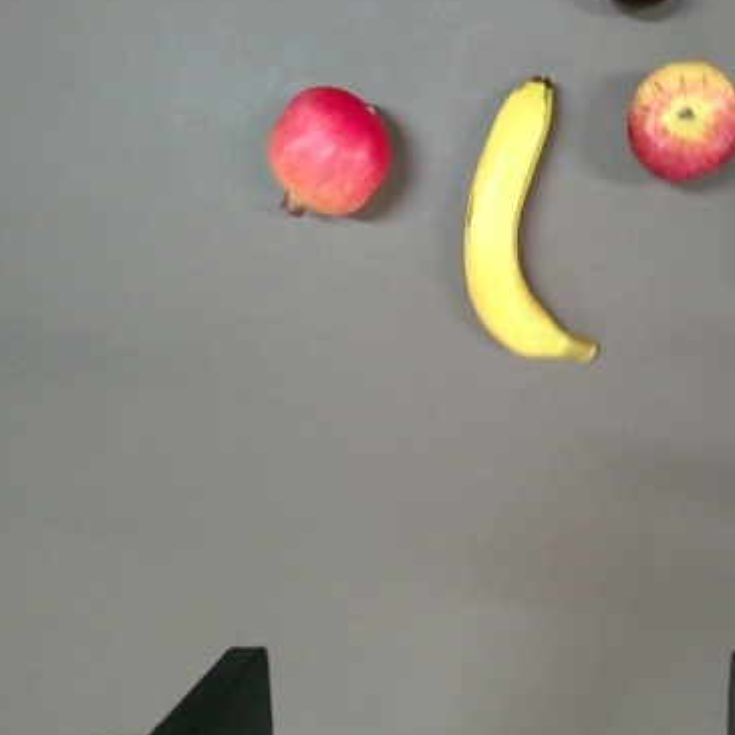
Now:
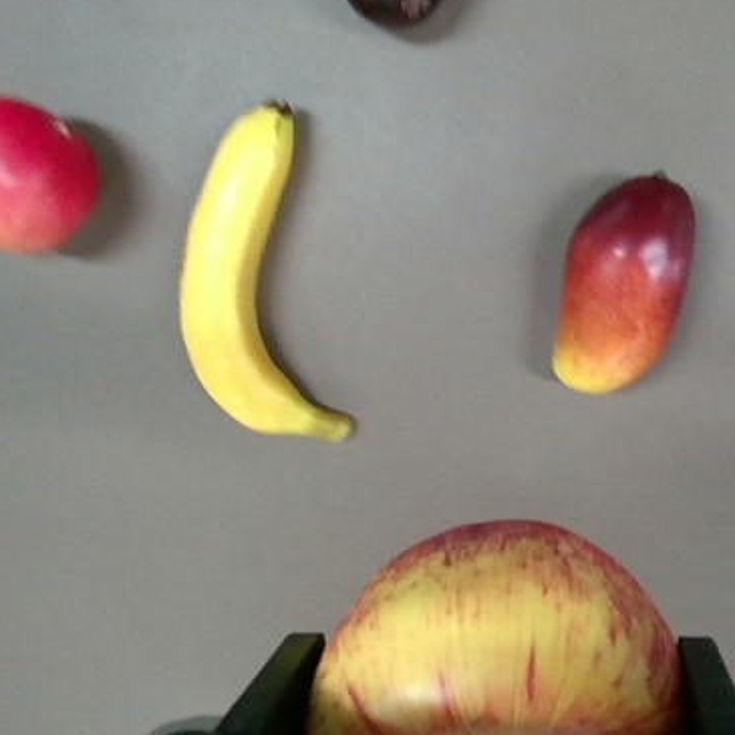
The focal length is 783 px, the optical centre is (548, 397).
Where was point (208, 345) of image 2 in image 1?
[489, 282]
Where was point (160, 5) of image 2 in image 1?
[435, 5]
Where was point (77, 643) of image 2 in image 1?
[358, 552]
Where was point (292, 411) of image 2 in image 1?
[552, 337]
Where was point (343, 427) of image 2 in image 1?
[592, 350]
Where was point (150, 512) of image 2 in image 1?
[422, 435]
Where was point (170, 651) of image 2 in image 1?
[437, 555]
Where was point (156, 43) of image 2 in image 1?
[431, 37]
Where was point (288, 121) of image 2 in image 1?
[551, 92]
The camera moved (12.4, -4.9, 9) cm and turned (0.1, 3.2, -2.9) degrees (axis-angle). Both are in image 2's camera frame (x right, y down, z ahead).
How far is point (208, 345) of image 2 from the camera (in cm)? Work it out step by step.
Same point in image 1: (489, 282)
Lens distortion: small
Without the rotation = (489, 282) rotated by (-0.1, -3.2, 2.9) degrees = (451, 279)
Shift in x = 451 − 208 = 243 px
Pixels from centre = 451 − 548 = -97 px
Depth = (focal length × move right − pixels from centre × move ahead) / shift = (783 × 12.4 − (-97) × 9) / 243 = (9709.2 − (-873)) / 243 = 10582.2 / 243 = 43.5 cm
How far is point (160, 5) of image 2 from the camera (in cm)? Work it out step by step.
Same point in image 1: (435, 5)
Lens distortion: small
Without the rotation = (435, 5) rotated by (-0.1, -3.2, 2.9) degrees = (410, -3)
Shift in x = 410 − 160 = 250 px
Pixels from centre = 410 − 548 = -138 px
Depth = (focal length × move right − pixels from centre × move ahead) / shift = (783 × 12.4 − (-138) × 9) / 250 = (9709.2 − (-1242)) / 250 = 10951.2 / 250 = 43.8 cm
